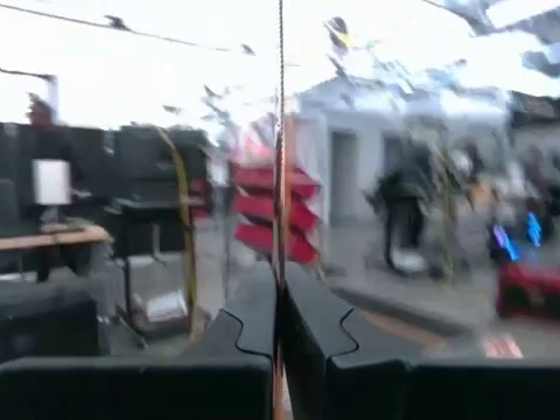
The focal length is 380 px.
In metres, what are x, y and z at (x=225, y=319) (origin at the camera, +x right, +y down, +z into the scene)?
(-0.010, 0.020, 0.069)

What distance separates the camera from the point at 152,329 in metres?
2.50

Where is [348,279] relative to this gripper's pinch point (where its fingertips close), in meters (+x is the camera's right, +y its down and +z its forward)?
(0.732, 0.737, 4.077)

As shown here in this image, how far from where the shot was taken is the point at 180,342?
98.89 inches

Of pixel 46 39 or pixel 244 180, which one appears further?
pixel 244 180

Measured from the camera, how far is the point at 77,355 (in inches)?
75.11

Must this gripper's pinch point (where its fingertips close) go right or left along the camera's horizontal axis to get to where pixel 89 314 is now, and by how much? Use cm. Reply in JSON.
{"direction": "left", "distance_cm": 102.6}

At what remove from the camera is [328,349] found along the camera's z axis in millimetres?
62

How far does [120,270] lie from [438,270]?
339.5cm

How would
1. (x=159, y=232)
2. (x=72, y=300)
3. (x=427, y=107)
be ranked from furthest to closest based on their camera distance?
(x=427, y=107)
(x=159, y=232)
(x=72, y=300)

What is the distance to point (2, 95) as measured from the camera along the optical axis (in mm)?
2465

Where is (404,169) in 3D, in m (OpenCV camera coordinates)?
(1.334, -0.435, 4.225)

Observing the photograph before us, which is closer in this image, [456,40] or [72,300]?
[72,300]

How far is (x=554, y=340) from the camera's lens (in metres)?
2.79

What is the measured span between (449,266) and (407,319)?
1521mm

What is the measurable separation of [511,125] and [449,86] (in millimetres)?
880

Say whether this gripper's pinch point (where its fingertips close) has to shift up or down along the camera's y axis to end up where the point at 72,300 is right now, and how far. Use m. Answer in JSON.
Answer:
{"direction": "down", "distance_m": 0.460}

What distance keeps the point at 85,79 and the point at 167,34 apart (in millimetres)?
897

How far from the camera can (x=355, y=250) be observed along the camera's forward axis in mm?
5203

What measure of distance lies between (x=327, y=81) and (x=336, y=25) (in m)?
0.65

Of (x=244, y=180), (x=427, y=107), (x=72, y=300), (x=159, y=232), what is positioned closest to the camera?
(x=72, y=300)

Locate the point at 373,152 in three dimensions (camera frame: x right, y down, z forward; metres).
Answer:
(1.184, -0.735, 4.945)

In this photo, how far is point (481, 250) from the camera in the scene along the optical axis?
4993 millimetres

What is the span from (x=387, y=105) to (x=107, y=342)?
415.0 centimetres

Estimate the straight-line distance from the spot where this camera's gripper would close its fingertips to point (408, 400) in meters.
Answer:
0.07

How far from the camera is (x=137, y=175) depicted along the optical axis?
8.087 ft
